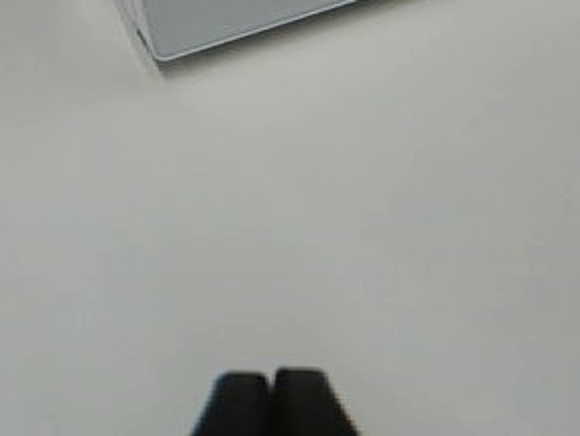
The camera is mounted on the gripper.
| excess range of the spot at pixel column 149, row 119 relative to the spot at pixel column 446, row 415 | 0.125 metres |
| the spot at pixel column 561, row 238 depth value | 0.448 metres |
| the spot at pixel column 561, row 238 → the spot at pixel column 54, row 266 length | 0.235 metres |
